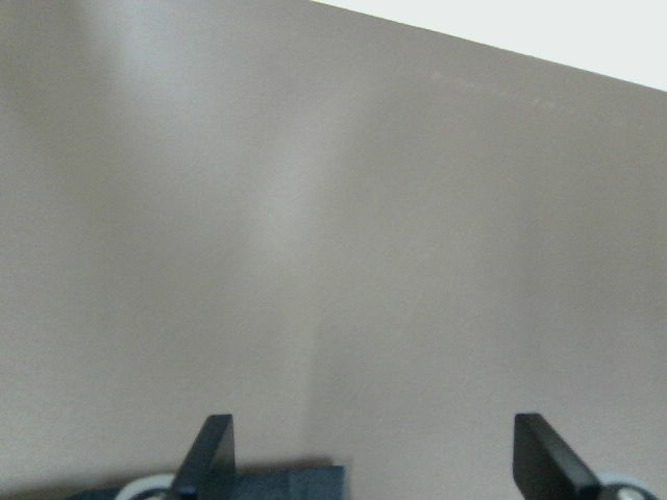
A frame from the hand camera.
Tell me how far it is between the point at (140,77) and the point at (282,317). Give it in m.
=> Close to 0.160 m.
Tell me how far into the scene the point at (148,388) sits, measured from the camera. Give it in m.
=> I'd estimate 0.213 m.
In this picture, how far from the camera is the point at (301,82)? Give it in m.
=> About 0.293 m.
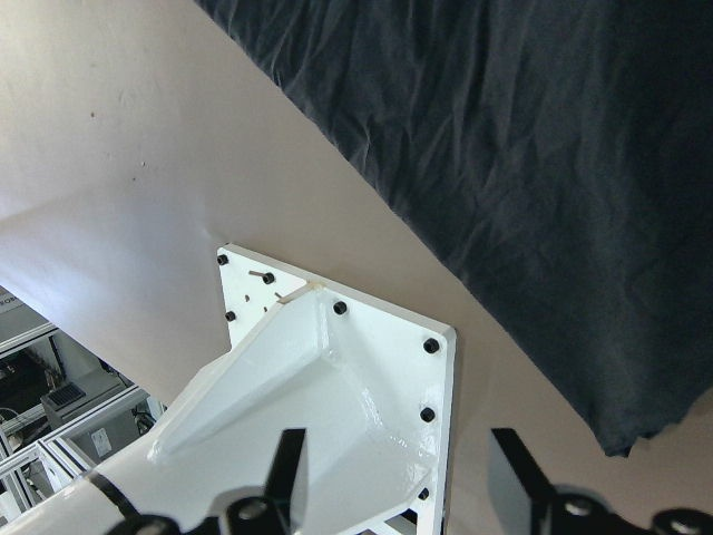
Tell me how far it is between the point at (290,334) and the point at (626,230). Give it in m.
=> Close to 0.235 m.
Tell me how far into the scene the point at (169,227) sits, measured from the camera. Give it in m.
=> I'd estimate 0.515 m.
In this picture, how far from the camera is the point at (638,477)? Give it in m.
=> About 0.301 m.
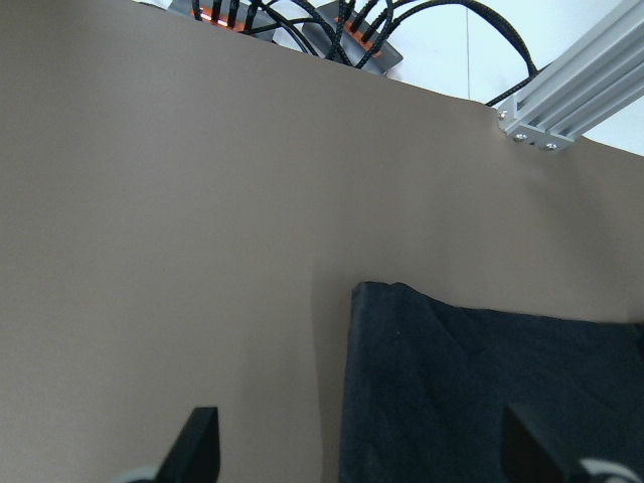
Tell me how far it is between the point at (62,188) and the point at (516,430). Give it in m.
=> Close to 0.278 m.
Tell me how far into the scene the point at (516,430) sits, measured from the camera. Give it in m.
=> I'd estimate 0.129 m.
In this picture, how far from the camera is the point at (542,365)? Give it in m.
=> About 0.351 m.
